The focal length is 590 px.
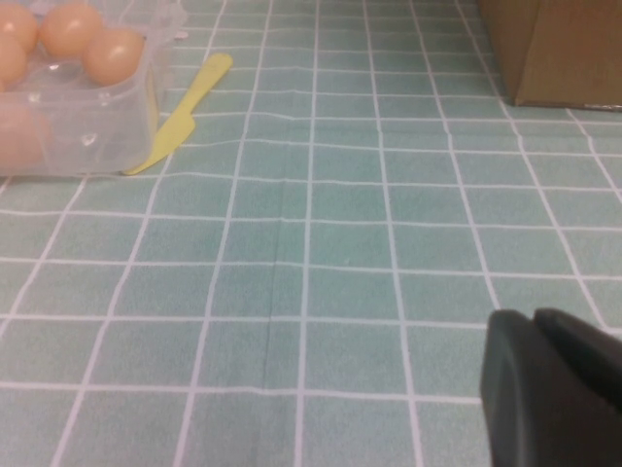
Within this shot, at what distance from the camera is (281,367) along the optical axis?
25.8 cm

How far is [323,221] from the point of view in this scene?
0.335 m

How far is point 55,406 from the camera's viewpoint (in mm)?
249

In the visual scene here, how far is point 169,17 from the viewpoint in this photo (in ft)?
1.399

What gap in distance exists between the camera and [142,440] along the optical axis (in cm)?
23.5

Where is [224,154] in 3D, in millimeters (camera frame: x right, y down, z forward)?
(-52, -57, 389)

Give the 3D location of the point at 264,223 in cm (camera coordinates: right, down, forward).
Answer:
(-2.2, -1.0, 33.5)

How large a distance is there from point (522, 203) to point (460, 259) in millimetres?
64

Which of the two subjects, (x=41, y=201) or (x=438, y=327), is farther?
(x=41, y=201)

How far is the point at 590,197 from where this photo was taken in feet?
1.133

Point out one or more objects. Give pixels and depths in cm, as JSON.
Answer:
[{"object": "yellow knife", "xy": [180, 121], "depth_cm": 41.3}, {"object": "cardboard box", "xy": [564, 50], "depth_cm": 39.4}]

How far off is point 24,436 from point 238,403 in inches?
3.41

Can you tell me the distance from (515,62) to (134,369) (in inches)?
13.20

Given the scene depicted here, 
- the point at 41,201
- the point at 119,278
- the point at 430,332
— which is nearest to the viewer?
the point at 430,332

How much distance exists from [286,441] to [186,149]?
225 millimetres

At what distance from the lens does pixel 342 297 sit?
29.0 cm

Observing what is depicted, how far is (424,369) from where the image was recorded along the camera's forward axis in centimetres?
25.5

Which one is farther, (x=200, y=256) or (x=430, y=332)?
(x=200, y=256)
